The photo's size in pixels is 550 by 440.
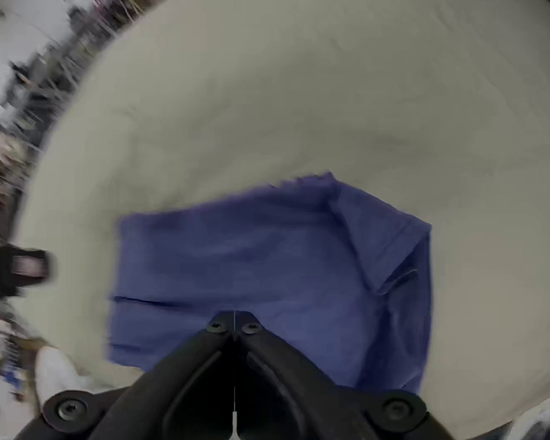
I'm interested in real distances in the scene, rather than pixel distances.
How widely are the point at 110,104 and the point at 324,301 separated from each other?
2.205 ft

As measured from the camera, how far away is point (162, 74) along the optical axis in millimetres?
402

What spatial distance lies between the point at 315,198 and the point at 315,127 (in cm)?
7.9

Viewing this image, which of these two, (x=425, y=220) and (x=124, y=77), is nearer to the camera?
(x=425, y=220)

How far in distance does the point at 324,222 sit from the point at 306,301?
0.067 m

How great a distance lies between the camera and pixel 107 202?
327 mm

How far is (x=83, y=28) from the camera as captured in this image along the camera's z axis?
125.4 centimetres

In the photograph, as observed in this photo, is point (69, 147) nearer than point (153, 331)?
No

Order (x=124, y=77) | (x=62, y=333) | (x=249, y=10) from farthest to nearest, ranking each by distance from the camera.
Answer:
1. (x=124, y=77)
2. (x=249, y=10)
3. (x=62, y=333)

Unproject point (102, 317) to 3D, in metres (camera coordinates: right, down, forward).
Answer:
(-0.242, 0.148, 0.259)

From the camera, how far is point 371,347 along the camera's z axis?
6.26 inches

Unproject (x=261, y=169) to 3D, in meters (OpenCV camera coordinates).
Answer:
(-0.014, -0.052, 0.238)

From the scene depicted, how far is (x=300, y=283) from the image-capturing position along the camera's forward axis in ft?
0.622

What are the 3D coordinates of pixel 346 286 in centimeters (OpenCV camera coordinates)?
(5.7, 5.2, 17.6)

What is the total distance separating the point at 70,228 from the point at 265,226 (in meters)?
0.440

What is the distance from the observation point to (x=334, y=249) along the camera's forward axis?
189mm

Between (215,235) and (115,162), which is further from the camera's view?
(115,162)

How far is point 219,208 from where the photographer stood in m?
0.236

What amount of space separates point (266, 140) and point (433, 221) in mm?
181

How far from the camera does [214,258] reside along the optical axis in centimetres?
22.2

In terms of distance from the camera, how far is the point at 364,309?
167 millimetres

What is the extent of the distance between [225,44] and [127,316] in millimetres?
470

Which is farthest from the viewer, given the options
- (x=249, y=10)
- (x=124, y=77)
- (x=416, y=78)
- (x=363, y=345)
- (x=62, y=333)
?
(x=124, y=77)
